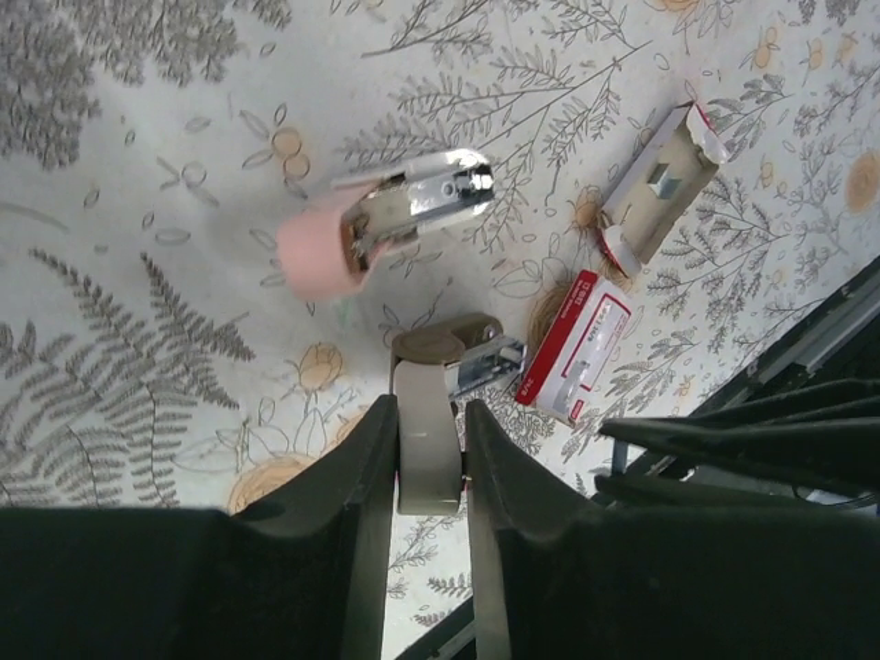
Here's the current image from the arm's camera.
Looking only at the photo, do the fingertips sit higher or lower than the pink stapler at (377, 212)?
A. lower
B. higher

A

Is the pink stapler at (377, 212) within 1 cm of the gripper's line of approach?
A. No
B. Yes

A

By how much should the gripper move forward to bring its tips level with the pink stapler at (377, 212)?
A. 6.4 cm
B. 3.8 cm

A

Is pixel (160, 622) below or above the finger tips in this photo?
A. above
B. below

B

